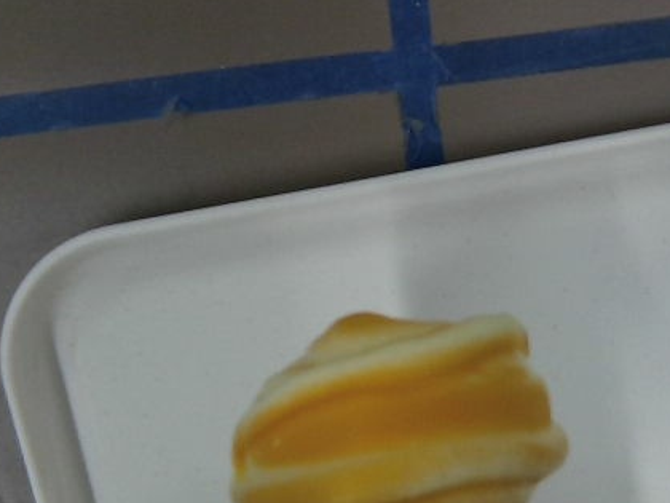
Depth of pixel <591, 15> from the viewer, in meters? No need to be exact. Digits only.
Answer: 0.19
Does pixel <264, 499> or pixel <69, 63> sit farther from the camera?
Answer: pixel <69, 63>
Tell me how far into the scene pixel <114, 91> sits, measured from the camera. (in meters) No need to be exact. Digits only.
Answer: 0.19
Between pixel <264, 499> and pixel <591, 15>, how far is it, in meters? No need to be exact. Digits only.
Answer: 0.15
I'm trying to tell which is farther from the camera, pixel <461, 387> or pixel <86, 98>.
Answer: pixel <86, 98>
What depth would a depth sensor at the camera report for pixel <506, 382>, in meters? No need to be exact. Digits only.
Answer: 0.13
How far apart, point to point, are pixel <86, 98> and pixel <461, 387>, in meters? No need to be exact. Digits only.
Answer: 0.12
